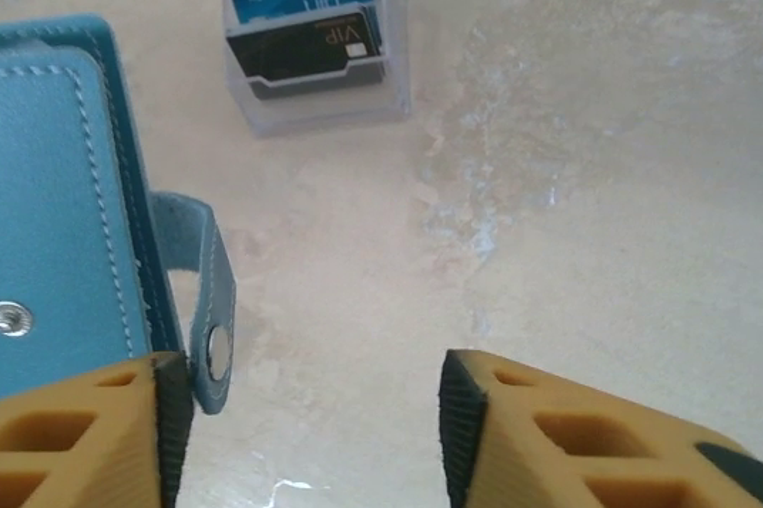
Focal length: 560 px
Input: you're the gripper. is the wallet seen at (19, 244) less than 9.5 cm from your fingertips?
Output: Yes.
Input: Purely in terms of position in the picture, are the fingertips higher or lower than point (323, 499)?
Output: Higher.
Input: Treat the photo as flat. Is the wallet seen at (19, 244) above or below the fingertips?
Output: Above.
